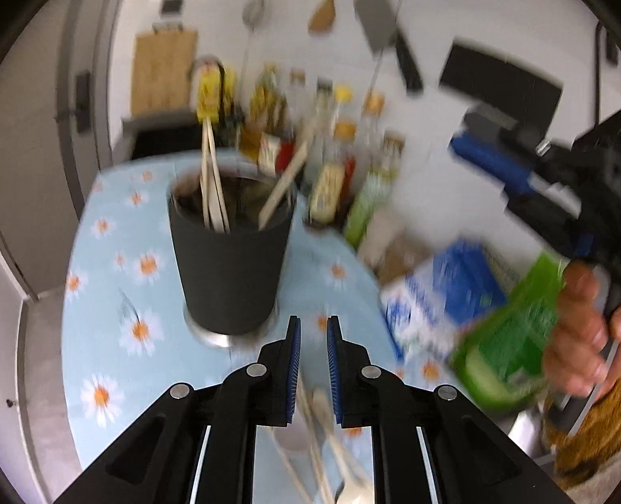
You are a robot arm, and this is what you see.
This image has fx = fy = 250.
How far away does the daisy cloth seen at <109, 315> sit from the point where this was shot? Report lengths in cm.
~23.2 cm.

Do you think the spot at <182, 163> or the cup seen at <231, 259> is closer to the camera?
The cup seen at <231, 259>.

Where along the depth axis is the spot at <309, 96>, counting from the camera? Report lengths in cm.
~47.4 cm.

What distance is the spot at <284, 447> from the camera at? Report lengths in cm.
~18.5 cm.

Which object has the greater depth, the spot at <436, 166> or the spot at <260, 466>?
The spot at <436, 166>.

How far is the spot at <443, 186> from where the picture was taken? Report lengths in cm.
~32.4 cm.

